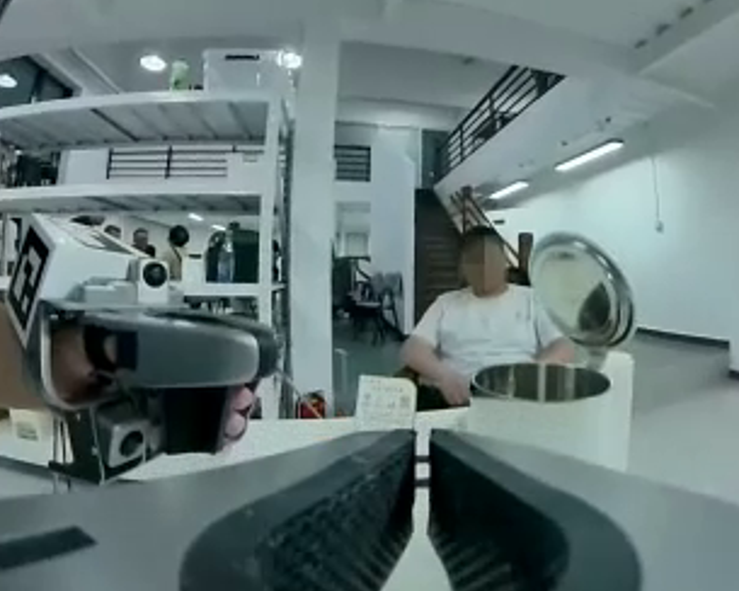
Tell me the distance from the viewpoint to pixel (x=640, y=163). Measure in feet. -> ~11.2 ft.
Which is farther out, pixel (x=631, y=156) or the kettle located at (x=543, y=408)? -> Pixel (x=631, y=156).
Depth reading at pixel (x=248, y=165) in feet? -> ~5.7 ft.
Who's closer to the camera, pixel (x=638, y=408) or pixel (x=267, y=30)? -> Pixel (x=267, y=30).
